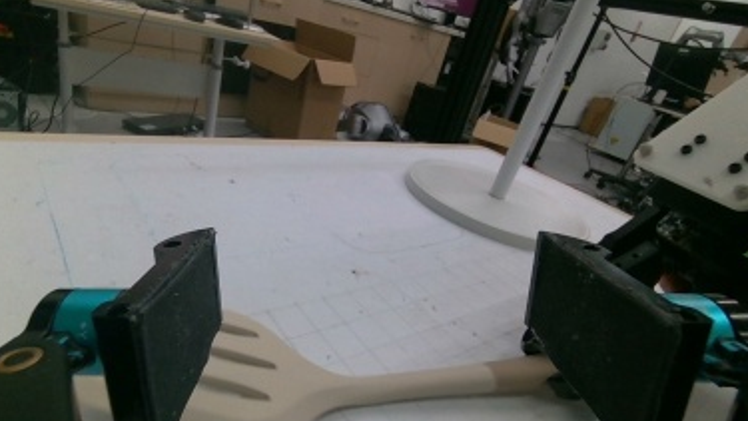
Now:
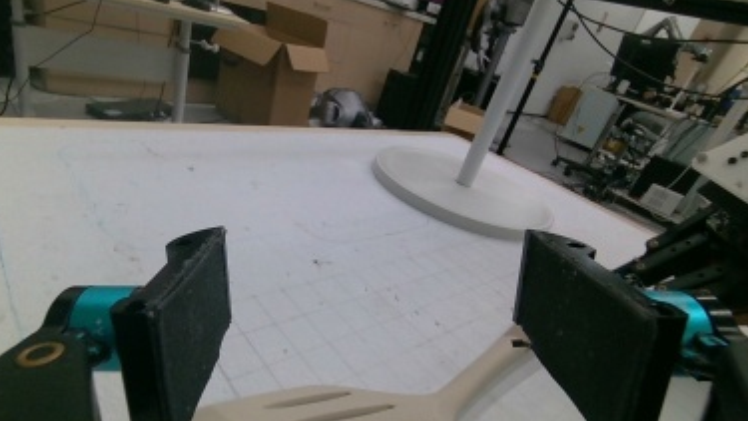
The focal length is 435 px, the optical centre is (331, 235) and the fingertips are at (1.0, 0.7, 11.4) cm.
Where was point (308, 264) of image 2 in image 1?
[347, 274]
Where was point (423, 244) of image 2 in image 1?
[458, 256]
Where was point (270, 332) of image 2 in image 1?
[313, 338]
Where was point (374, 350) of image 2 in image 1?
[413, 358]
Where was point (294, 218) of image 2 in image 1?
[331, 229]
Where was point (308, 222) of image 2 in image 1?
[345, 233]
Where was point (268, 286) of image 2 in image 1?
[309, 294]
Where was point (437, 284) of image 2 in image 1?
[474, 295]
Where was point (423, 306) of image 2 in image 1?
[461, 317]
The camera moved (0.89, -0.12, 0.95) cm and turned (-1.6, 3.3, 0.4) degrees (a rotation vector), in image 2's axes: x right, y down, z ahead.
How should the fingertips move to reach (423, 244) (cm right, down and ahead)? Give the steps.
Same point in image 1: (458, 256)
Lens distortion: small
With the camera's turn undone = (458, 256) rotated by (1.6, -3.3, -0.4) degrees = (431, 243)
Parallax in x = 431 - 423 = 8 px, too small to triangulate
Estimated depth ≈ 36.8 cm
Right of the camera = (x - centre x) · depth / focal length = (423 - 331) · 36.8 / 435 = 7.8 cm
Down from the camera = (y - centre y) · depth / focal length = (244 - 235) · 36.8 / 435 = 0.8 cm
From the fingertips = (right, down, depth) - fingertips = (7.8, 0.8, 36.8) - (1.0, 0.7, 11.4) = (6.8, 0.1, 25.4) cm
Between the fingers? no
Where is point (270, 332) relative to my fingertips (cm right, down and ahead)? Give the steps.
Same point in image 1: (313, 338)
Lens distortion: small
With the camera's turn undone = (313, 338) rotated by (1.6, -3.3, -0.4) degrees = (289, 326)
Parallax in x = 289 - 270 = 19 px
Pixels from centre = 289 - 331 = -42 px
Depth = (focal length · move right - pixels from centre · move ahead) / parallax = (435 · 0.89 - (-42) · 0.95) / 19 = (387.15 - (-39.9)) / 19 = 427.05 / 19 = 22.5 cm
Right of the camera = (x - centre x) · depth / focal length = (270 - 331) · 22.5 / 435 = -3.2 cm
Down from the camera = (y - centre y) · depth / focal length = (332 - 235) · 22.5 / 435 = 5.0 cm
From the fingertips = (right, down, depth) - fingertips = (-3.2, 5.0, 22.5) - (1.0, 0.7, 11.4) = (-4.2, 4.3, 11.1) cm
Between the fingers? no
